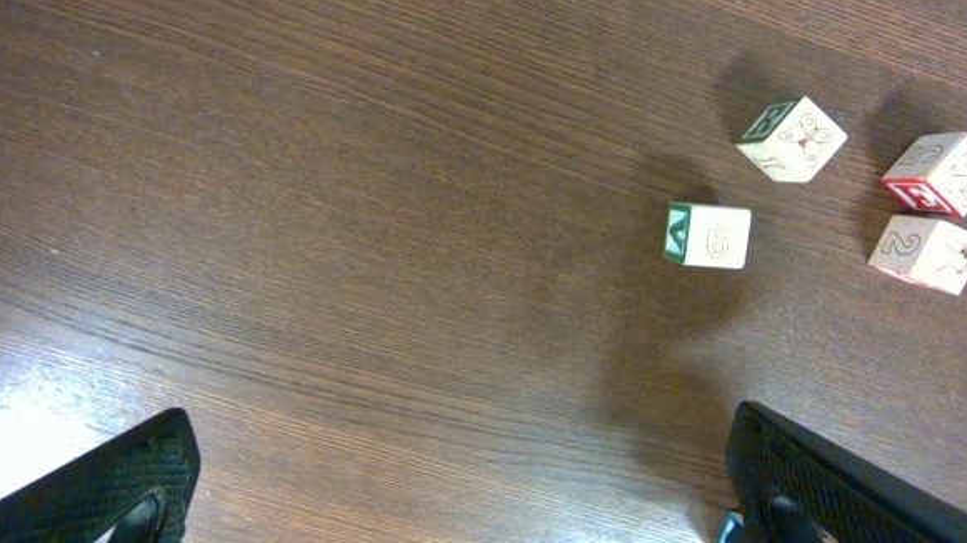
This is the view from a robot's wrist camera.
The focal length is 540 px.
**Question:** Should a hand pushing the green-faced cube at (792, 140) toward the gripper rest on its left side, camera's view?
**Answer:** no

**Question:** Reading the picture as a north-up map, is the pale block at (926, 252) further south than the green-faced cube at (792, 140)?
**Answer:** yes

